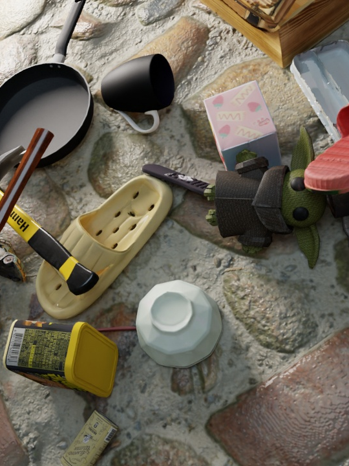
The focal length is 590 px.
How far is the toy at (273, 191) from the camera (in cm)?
78.0
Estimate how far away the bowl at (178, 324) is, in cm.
77.3
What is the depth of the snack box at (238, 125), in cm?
83.7
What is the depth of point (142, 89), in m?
0.908
